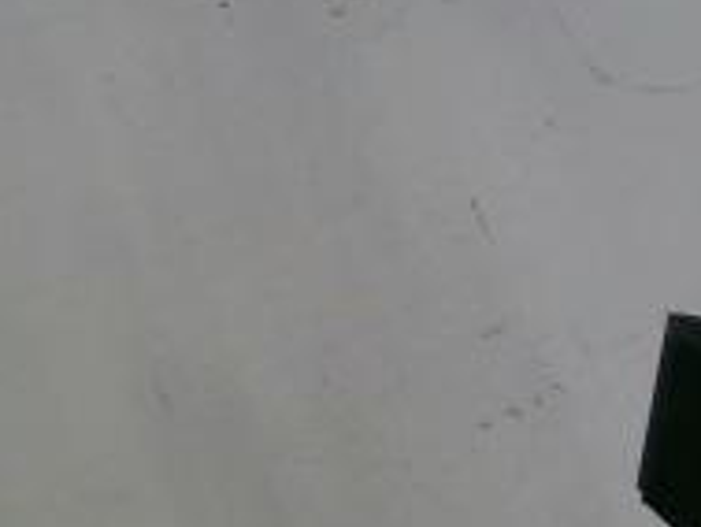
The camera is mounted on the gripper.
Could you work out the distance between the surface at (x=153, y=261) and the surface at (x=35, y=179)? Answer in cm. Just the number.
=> 5.0
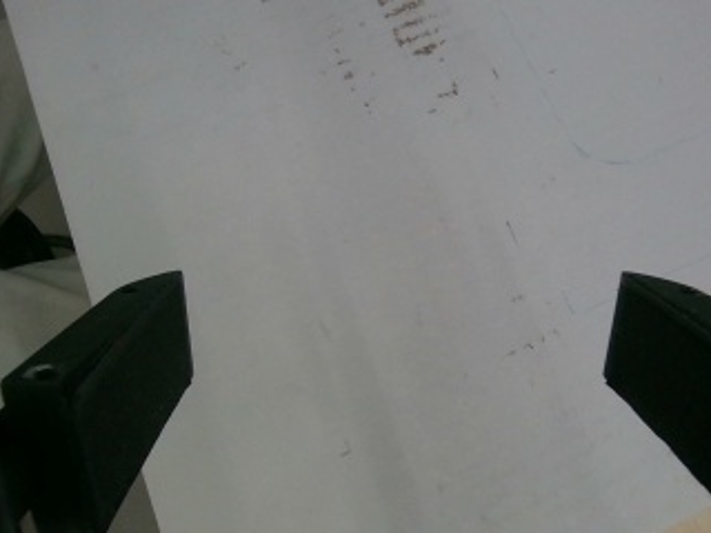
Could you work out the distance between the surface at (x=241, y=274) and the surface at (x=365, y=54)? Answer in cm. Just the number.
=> 16.1
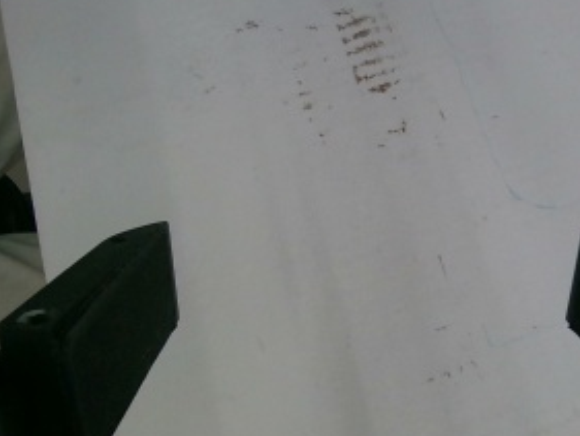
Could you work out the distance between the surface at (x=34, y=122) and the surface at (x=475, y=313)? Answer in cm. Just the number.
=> 31.1
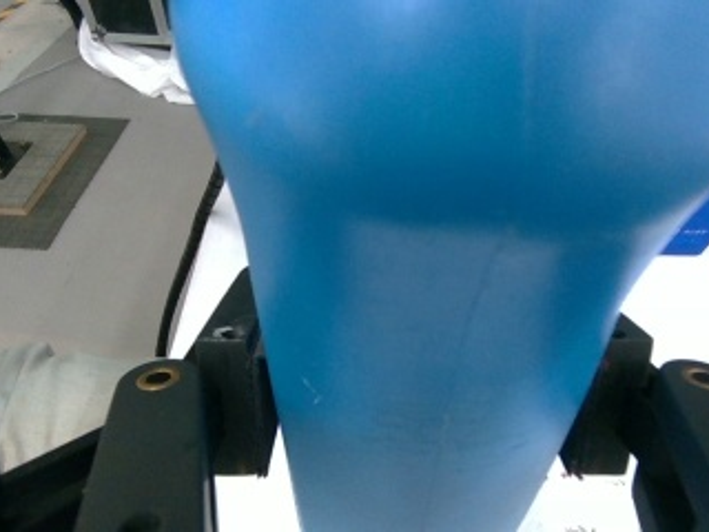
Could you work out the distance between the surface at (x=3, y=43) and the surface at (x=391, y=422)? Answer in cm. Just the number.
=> 268.1
